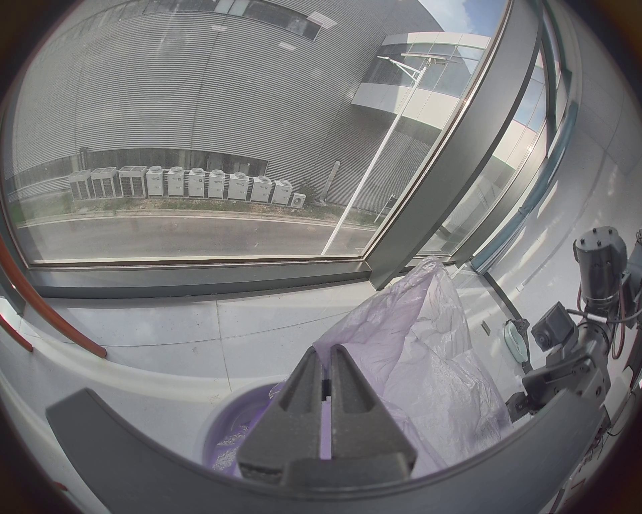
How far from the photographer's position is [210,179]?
1.035 ft

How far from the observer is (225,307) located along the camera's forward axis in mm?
450

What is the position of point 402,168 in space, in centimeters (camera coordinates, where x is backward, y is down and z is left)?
(-51.0, -29.5, -27.0)

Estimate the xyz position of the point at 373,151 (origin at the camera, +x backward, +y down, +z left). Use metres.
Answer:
(-0.428, -0.295, -0.146)

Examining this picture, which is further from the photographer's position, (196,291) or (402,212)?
(402,212)

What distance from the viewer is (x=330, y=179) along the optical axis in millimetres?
447

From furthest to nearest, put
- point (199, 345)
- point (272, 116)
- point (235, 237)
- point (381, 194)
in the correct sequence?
point (381, 194)
point (235, 237)
point (199, 345)
point (272, 116)

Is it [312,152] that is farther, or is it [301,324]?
[301,324]

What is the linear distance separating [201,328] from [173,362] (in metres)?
0.113

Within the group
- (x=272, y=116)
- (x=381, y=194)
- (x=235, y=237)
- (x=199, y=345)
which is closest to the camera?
(x=272, y=116)

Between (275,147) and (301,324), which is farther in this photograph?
(301,324)

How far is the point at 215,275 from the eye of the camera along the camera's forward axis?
0.445 metres

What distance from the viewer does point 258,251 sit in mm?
523

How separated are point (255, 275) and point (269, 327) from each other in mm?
158

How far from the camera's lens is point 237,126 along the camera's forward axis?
265mm

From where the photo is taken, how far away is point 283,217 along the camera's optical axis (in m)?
0.474

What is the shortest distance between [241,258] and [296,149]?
0.350 meters

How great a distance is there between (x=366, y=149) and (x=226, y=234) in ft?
1.445

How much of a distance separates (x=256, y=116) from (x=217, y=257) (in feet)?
1.265

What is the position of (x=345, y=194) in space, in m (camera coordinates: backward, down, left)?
(-0.507, -0.189, -0.075)

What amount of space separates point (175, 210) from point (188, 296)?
243 millimetres

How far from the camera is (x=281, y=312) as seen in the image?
51.7cm

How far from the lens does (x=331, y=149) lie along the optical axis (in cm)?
38.3
